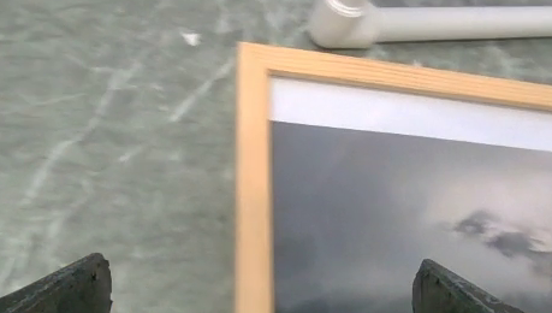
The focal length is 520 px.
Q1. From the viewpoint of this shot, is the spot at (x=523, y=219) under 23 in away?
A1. yes

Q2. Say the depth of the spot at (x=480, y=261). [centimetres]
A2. 36

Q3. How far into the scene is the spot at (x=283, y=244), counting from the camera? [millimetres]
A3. 329

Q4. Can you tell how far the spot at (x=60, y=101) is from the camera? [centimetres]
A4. 34

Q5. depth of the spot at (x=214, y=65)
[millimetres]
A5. 377

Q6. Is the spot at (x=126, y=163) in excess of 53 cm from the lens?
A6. no

